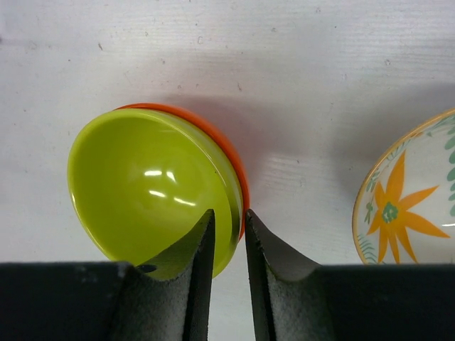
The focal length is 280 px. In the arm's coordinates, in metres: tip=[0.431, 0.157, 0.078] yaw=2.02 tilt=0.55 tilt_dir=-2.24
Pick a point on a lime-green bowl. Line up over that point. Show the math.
Lime-green bowl: at (147, 173)
Where the gripper would land: (230, 208)
Error right in the image ≈ -0.069 m
Error up in the image ≈ 0.000 m
Image right, in the arm's axes = (cos(yaw), sin(yaw)) = (cos(2.02), sin(2.02)) = (-0.434, 0.901)
Image up, in the arm's axes = (-sin(yaw), cos(yaw)) = (-0.901, -0.434)
Move = error right × image right + error up × image up = -0.069 × (-0.434, 0.901) + 0.000 × (-0.901, -0.434) = (0.030, -0.062) m
Target = tip + move = (0.431, 0.157) + (0.030, -0.062) = (0.461, 0.095) m
Distance to move = √(0.030² + (-0.062)²) = 0.069 m
Lined up before the move (within 0.02 m)? 0.069 ≥ 0.02, so no
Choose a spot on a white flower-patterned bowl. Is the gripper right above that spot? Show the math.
White flower-patterned bowl: at (403, 217)
Where the gripper would land: (230, 208)
Error right in the image ≈ 0.103 m
Error up in the image ≈ -0.022 m
Image right, in the arm's axes = (cos(yaw), sin(yaw)) = (cos(2.02), sin(2.02)) = (-0.434, 0.901)
Image up, in the arm's axes = (-sin(yaw), cos(yaw)) = (-0.901, -0.434)
Move = error right × image right + error up × image up = 0.103 × (-0.434, 0.901) + (-0.022) × (-0.901, -0.434) = (-0.025, 0.102) m
Target = tip + move = (0.431, 0.157) + (-0.025, 0.102) = (0.406, 0.259) m
Distance to move = √((-0.025)² + 0.102²) = 0.105 m
Lined up (within 0.02 m)? 0.105 ≥ 0.02, so no
